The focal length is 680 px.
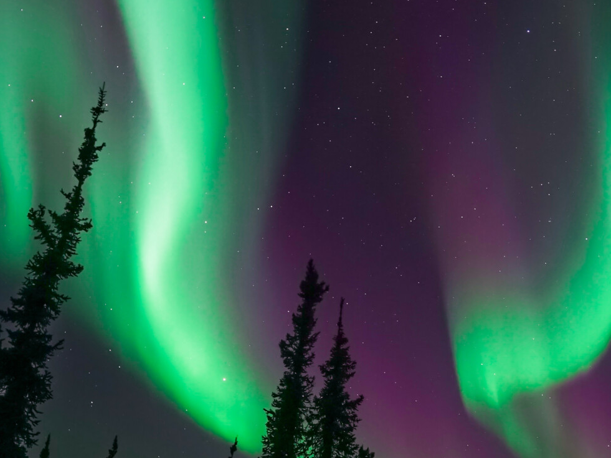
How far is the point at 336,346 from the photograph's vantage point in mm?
37953

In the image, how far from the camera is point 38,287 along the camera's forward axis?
1083 inches

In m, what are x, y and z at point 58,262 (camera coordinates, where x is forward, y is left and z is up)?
(27.94, 8.93, -1.28)

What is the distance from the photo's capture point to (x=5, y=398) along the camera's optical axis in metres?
26.5

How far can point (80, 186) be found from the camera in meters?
29.1

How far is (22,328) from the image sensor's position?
89.6 ft

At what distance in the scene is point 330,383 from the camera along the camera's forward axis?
120 feet

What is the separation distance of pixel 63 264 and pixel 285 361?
12.5 m

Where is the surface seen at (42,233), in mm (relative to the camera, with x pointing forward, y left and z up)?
(28115, 9569, -207)

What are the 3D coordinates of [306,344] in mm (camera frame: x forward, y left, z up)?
(35939, -247, -6008)

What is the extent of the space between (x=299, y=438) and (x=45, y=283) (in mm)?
13758

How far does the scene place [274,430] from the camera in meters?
33.8

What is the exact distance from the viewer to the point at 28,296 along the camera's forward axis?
2735 centimetres

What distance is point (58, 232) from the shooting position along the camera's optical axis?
2825 centimetres
